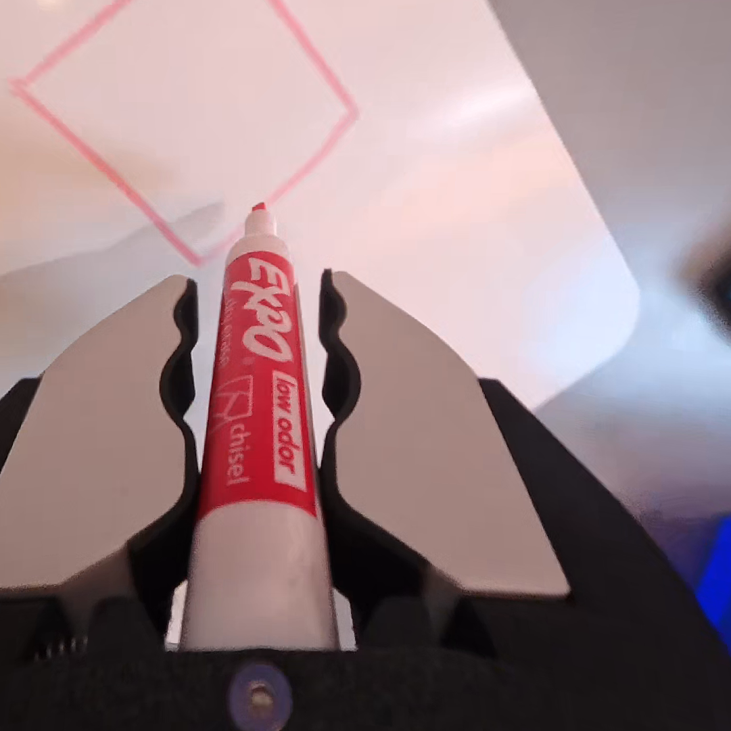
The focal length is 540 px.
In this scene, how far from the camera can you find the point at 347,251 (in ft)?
0.597

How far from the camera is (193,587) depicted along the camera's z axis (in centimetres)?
6.5

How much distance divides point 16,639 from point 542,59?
197 mm

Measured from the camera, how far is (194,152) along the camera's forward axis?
155 millimetres

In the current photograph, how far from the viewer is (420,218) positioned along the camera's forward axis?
18.5cm

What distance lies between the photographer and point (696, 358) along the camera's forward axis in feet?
0.792

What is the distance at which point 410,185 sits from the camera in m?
0.179

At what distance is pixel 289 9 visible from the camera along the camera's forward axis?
148mm

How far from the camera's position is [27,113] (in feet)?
0.446

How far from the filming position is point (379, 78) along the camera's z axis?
0.163m

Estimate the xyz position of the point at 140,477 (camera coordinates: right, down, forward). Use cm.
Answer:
(-3.2, 1.5, 7.3)

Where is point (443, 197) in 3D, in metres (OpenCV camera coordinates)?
(0.023, -0.057, 0.184)

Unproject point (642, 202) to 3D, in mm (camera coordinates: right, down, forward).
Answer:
(92, -58, 207)
